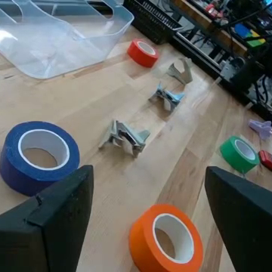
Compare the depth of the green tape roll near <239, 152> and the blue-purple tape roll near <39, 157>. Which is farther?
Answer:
green tape roll
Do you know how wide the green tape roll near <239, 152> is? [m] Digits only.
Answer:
0.061
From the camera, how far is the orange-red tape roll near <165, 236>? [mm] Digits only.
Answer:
235
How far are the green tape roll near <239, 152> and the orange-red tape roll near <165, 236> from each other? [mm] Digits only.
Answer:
225
